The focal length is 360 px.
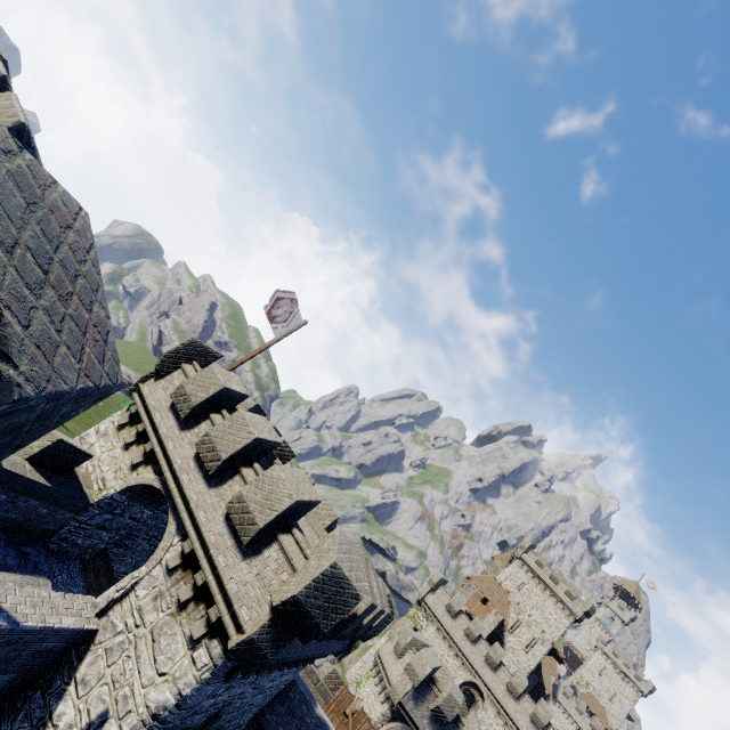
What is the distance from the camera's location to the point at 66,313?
6.61 ft

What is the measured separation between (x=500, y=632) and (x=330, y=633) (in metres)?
55.1

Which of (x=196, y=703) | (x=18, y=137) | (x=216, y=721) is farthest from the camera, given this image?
(x=216, y=721)

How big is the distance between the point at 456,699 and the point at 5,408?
112 ft

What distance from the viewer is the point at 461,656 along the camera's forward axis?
136 feet

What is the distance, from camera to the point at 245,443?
37.2 feet

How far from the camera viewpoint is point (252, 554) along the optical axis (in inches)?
388

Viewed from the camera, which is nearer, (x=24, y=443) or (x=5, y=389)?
(x=5, y=389)

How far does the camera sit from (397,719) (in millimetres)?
25281

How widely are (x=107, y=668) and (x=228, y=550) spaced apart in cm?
384

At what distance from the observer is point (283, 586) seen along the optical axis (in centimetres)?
917

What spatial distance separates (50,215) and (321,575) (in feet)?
29.8

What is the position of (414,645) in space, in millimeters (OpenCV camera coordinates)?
(3823, 21577, 28125)

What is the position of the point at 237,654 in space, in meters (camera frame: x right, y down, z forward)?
(-3.03, 6.89, 8.70)

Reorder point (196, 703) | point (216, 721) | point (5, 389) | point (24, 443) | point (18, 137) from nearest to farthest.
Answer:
1. point (5, 389)
2. point (24, 443)
3. point (18, 137)
4. point (196, 703)
5. point (216, 721)

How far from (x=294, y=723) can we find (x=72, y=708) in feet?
54.7

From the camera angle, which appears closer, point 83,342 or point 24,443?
point 83,342

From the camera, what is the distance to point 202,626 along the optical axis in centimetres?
934

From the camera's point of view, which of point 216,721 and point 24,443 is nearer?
point 24,443

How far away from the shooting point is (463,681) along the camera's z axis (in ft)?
132

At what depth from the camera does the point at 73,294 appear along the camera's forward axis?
215 cm

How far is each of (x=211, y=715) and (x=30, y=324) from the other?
48.2 ft

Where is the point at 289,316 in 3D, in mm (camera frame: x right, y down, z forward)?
(-3181, -2033, 15305)
